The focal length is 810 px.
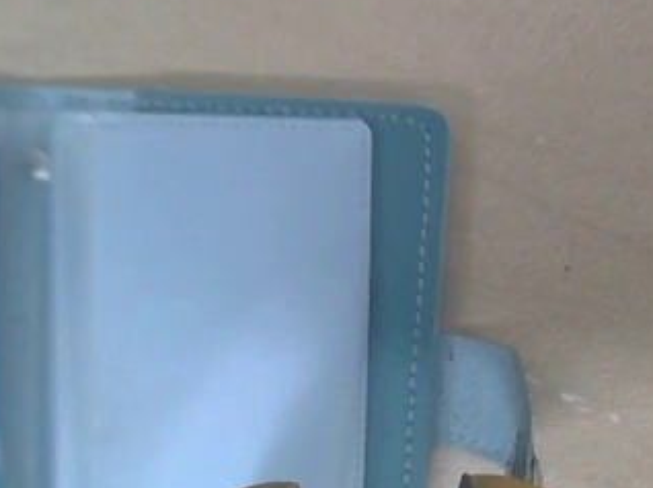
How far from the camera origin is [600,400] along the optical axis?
146 mm

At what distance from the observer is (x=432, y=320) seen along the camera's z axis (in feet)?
0.49

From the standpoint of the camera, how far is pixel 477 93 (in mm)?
145

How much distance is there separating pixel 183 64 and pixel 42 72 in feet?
0.10

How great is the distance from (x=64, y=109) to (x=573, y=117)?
0.10 meters

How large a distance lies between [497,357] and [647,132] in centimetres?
4.9

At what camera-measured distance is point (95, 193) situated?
0.510 ft

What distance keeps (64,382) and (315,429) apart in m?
0.05

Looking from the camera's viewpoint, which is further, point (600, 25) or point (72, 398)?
point (72, 398)

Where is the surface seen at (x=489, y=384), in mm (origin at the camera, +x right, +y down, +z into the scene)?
(30, 26, 149)

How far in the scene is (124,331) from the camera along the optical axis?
6.18 inches

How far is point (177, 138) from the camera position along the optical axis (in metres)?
0.15

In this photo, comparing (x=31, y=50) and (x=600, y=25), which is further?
(x=31, y=50)

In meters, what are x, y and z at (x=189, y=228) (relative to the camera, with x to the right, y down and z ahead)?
(-0.025, -0.003, 0.153)

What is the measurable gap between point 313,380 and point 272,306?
1.6 centimetres

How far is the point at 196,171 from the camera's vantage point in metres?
0.15

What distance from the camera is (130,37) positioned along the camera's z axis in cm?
15.7

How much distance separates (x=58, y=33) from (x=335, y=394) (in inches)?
3.49

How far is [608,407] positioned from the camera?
0.478ft

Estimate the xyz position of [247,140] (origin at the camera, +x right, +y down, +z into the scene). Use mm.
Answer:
(-14, -19, 151)
